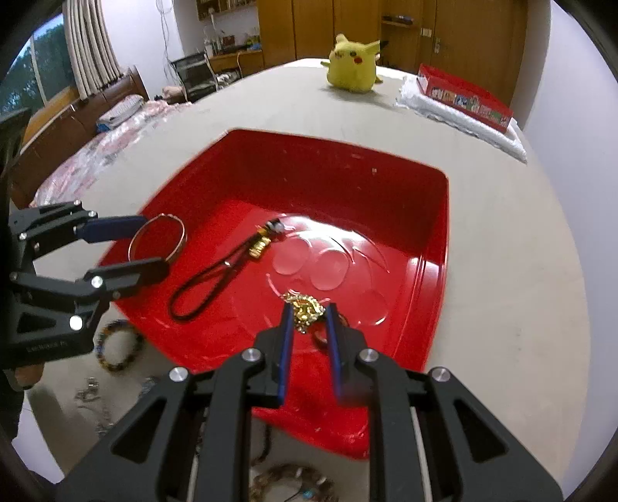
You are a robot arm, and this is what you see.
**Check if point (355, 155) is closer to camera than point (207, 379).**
No

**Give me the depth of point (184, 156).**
About 34.6 cm

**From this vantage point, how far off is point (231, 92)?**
About 54.7 cm

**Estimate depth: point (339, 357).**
About 8.2 cm

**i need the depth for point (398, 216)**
About 23.4 cm

